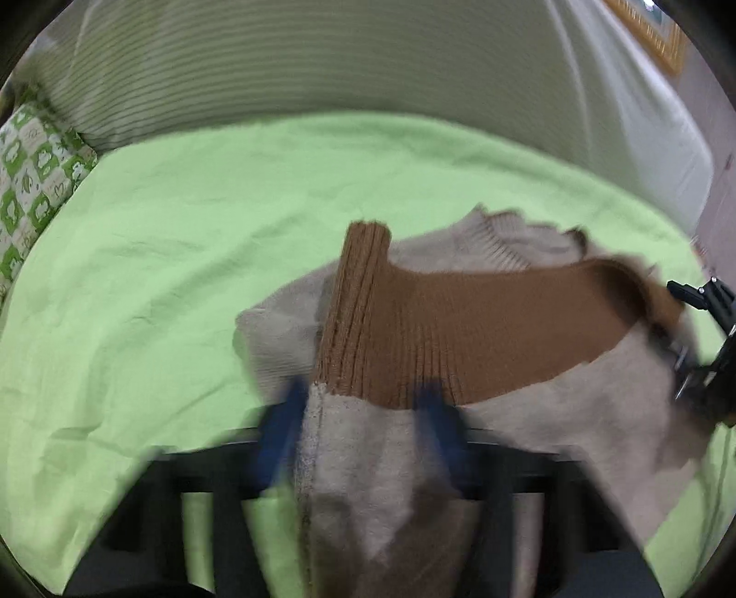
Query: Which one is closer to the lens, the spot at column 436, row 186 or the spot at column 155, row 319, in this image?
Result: The spot at column 155, row 319
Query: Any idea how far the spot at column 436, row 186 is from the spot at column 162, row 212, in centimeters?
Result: 22.7 cm
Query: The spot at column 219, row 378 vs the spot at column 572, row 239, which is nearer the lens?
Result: The spot at column 219, row 378
